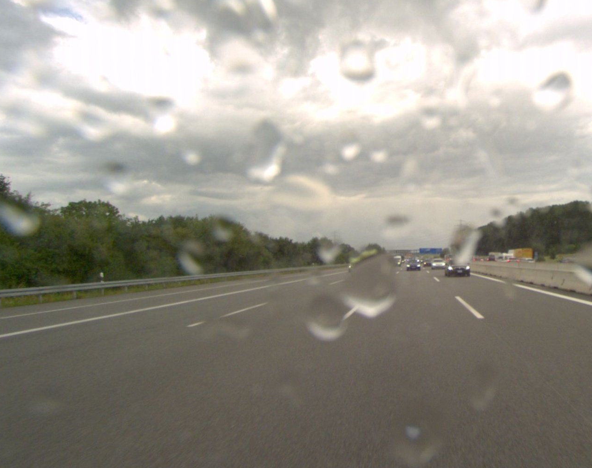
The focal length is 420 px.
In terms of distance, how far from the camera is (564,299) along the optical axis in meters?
12.9

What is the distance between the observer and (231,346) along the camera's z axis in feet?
29.8

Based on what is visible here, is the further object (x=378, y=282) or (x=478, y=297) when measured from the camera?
(x=378, y=282)

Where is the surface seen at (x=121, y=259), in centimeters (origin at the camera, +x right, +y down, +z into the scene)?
(-1473, 249, 4411)

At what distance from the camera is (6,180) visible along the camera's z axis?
155 feet

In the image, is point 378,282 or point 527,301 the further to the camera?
point 378,282

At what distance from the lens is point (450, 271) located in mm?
33836

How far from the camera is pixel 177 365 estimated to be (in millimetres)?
7755

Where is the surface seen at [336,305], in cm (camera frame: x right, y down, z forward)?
(159, 261, 1543)

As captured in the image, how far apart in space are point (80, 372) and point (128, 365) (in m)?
0.65

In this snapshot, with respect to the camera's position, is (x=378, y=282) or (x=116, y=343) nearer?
(x=116, y=343)

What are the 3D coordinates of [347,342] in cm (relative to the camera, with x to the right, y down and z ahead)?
(110, 219, 849)

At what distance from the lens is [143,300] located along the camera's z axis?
22.7 m

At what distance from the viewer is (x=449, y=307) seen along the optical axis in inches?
504

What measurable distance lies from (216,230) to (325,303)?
50.5 metres

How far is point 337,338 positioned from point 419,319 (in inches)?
113

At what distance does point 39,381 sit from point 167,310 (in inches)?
392

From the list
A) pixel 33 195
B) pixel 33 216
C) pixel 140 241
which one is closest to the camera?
pixel 33 216

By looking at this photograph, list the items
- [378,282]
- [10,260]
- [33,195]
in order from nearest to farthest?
[378,282] < [10,260] < [33,195]

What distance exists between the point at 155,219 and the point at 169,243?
415 inches

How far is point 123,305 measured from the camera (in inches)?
811

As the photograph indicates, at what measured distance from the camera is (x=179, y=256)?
5435 cm

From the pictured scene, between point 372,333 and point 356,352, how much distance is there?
180 centimetres
